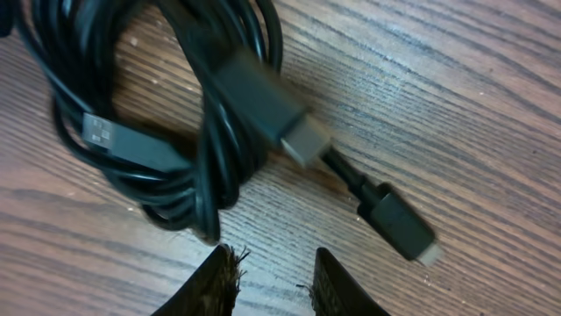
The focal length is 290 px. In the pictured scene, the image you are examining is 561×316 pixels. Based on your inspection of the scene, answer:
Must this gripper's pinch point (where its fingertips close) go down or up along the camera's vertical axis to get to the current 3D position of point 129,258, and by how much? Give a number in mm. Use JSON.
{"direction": "down", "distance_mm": 19}

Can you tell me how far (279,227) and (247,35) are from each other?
85 millimetres

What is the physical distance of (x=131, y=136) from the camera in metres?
0.109

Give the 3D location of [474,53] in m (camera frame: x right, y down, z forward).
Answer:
(0.079, -0.041, 0.113)

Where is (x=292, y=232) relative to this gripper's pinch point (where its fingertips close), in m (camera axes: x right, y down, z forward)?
(0.007, 0.001, 0.041)

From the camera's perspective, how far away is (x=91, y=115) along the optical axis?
109 millimetres

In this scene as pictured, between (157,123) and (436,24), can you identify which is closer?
(436,24)

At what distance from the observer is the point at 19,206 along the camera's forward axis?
0.151 m

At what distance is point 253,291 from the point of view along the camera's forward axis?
0.144 metres

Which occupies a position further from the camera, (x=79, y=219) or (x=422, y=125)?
(x=79, y=219)

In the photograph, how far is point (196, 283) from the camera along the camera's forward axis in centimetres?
6.8

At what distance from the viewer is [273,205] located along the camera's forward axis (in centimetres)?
13.4

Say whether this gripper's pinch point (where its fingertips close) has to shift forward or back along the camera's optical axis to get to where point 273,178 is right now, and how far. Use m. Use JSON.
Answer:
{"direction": "forward", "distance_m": 0.037}

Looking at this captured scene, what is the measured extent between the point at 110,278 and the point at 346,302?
0.141m

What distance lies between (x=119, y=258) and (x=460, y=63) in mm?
185

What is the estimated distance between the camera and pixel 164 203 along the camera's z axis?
0.115 metres

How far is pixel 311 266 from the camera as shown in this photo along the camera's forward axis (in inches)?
5.41

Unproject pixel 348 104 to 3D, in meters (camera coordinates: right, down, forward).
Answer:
(0.030, -0.023, 0.122)

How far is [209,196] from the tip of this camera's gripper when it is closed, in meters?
0.031

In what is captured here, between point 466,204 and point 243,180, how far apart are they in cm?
9.9

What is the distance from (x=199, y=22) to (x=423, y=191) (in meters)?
0.114

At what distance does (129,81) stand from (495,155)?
6.49 inches

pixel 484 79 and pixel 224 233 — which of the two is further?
pixel 224 233

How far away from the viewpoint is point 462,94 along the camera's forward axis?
11.6 cm

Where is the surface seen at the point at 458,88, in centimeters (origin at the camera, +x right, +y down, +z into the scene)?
(7.4, -2.8, 11.6)
